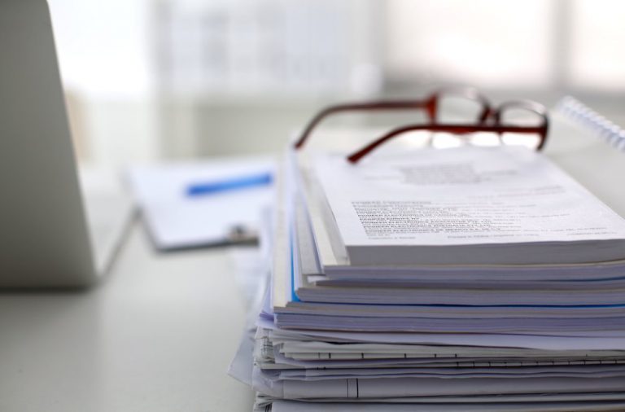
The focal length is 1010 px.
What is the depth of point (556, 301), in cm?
50.6
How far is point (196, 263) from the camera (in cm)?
70.6
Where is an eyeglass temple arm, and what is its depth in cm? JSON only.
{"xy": [448, 129], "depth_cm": 62.6}
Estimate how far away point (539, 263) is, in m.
0.500
